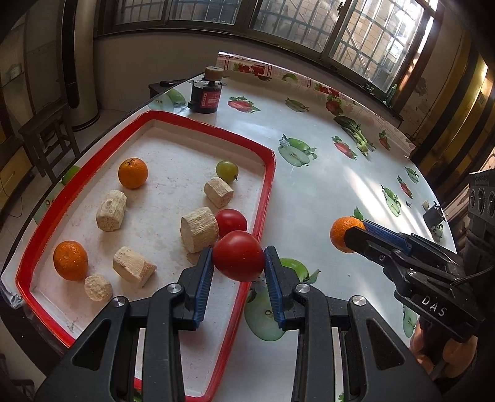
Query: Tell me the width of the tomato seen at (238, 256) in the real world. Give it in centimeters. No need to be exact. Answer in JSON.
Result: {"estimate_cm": 3}
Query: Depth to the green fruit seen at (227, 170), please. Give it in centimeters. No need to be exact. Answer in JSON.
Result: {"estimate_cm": 22}
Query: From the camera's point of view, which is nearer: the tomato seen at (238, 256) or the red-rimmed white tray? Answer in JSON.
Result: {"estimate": "tomato"}
